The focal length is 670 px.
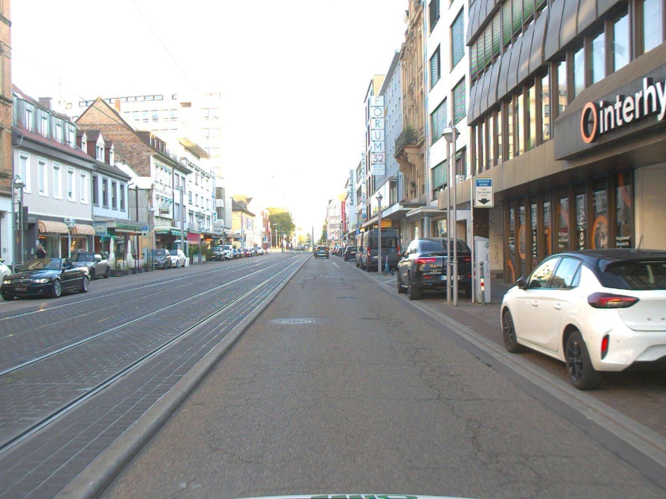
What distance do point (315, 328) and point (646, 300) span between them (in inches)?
272

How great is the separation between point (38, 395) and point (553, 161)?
12.3m

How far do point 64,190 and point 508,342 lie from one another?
38508 millimetres

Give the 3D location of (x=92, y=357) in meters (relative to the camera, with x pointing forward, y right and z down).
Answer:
(9.04, -3.24, 1.39)

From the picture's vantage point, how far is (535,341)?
8871 millimetres

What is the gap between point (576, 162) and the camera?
46.3 feet

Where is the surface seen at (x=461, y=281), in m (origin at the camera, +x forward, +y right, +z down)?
(18.64, 3.56, 0.85)

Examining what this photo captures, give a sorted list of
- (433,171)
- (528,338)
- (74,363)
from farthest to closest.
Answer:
(433,171) → (528,338) → (74,363)

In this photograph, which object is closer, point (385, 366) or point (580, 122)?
point (385, 366)

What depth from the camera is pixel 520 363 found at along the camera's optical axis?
9.05m

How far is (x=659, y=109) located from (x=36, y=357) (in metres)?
9.61

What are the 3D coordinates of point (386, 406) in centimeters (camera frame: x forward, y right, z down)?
(654, 52, 145)

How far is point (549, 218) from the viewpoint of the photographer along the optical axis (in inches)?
834

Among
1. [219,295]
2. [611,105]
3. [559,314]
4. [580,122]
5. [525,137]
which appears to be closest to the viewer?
[559,314]

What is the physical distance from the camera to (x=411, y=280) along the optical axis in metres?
19.1

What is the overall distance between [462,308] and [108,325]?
815 centimetres

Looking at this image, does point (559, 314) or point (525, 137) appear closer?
point (559, 314)

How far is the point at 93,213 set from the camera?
4802 cm

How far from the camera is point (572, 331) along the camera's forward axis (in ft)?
25.2

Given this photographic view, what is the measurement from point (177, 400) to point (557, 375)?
14.7 feet

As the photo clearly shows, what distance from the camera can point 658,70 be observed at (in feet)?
33.5

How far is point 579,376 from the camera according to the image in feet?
24.4

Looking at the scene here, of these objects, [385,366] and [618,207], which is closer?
[385,366]
